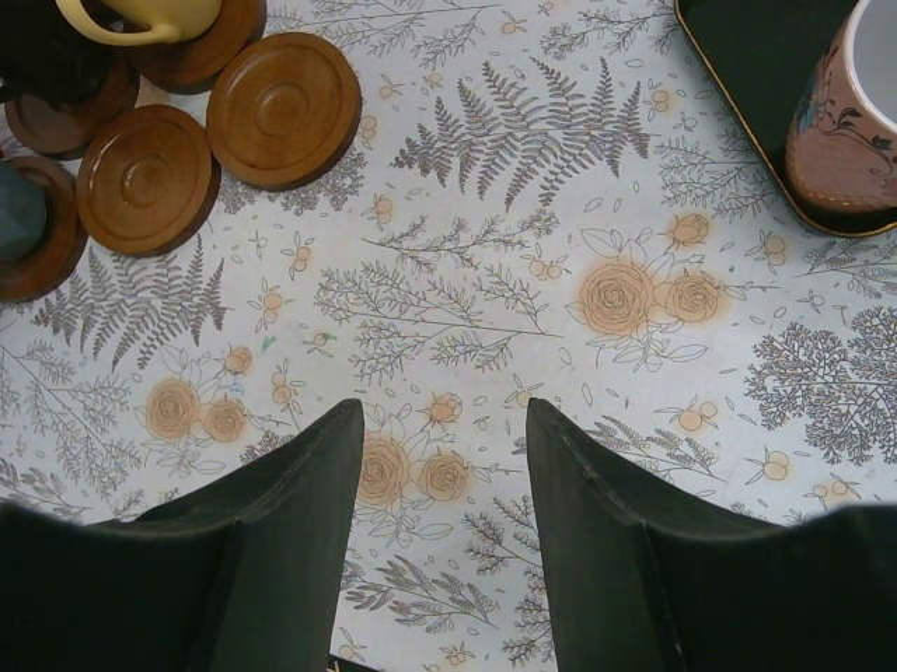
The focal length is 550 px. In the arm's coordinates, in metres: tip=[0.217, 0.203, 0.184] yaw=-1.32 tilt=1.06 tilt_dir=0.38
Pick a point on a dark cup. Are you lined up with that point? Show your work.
Dark cup: pixel (51, 63)
Spot straight below the gripper: (515, 426)
Gap right in the image ≈ -0.295 m
Gap up in the image ≈ 0.237 m
Image right, in the arm's axes = (cos(yaw), sin(yaw)) = (cos(-1.32), sin(-1.32)) = (0.248, -0.969)
Image up, in the arm's axes = (-sin(yaw), cos(yaw)) = (0.969, 0.248)
Move = gap right × image right + gap up × image up = -0.295 × (0.248, -0.969) + 0.237 × (0.969, 0.248) = (0.156, 0.345) m
New position = tip + move = (0.217, 0.203) + (0.156, 0.345) = (0.373, 0.548) m
Length of the move = √(0.156² + 0.345²) = 0.379 m
Lined up (within 0.02 m)? 0.379 ≥ 0.02, so no
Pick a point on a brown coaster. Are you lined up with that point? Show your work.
Brown coaster: pixel (285, 104)
Spot straight below the gripper: (515, 426)
Gap right in the image ≈ -0.148 m
Gap up in the image ≈ 0.213 m
Image right, in the arm's axes = (cos(yaw), sin(yaw)) = (cos(-1.32), sin(-1.32)) = (0.248, -0.969)
Image up, in the arm's axes = (-sin(yaw), cos(yaw)) = (0.969, 0.248)
Move = gap right × image right + gap up × image up = -0.148 × (0.248, -0.969) + 0.213 × (0.969, 0.248) = (0.170, 0.196) m
New position = tip + move = (0.217, 0.203) + (0.170, 0.196) = (0.387, 0.399) m
Length of the move = √(0.170² + 0.196²) = 0.259 m
Lined up (within 0.02 m)? 0.259 ≥ 0.02, so no
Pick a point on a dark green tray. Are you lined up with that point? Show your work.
Dark green tray: pixel (761, 48)
Spot straight below the gripper: (515, 426)
Gap right in the image ≈ 0.146 m
Gap up in the image ≈ 0.212 m
Image right, in the arm's axes = (cos(yaw), sin(yaw)) = (cos(-1.32), sin(-1.32)) = (0.248, -0.969)
Image up, in the arm's axes = (-sin(yaw), cos(yaw)) = (0.969, 0.248)
Move = gap right × image right + gap up × image up = 0.146 × (0.248, -0.969) + 0.212 × (0.969, 0.248) = (0.242, -0.089) m
New position = tip + move = (0.217, 0.203) + (0.242, -0.089) = (0.459, 0.114) m
Length of the move = √(0.242² + (-0.089)²) = 0.258 m
Lined up (within 0.02 m)? 0.258 ≥ 0.02, so no
